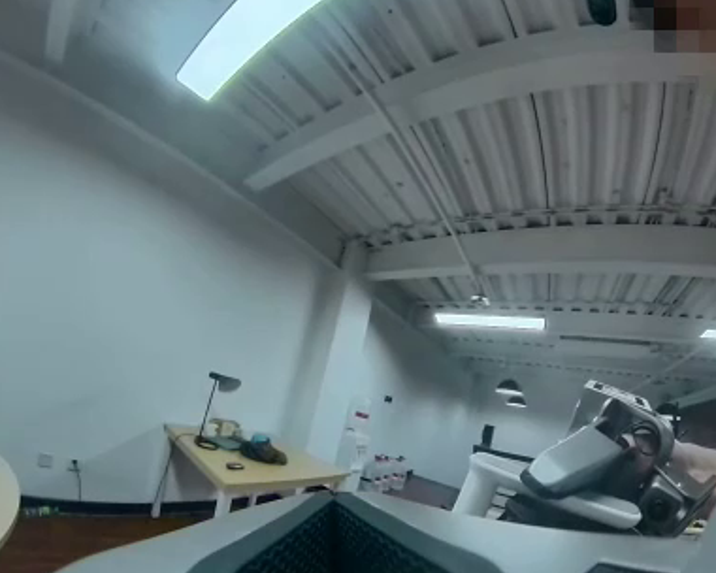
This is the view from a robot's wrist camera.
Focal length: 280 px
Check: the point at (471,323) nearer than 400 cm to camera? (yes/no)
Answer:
yes
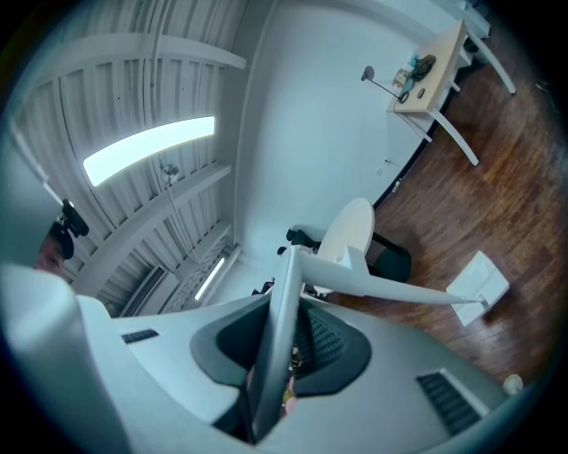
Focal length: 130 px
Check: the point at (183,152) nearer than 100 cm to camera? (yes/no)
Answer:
no
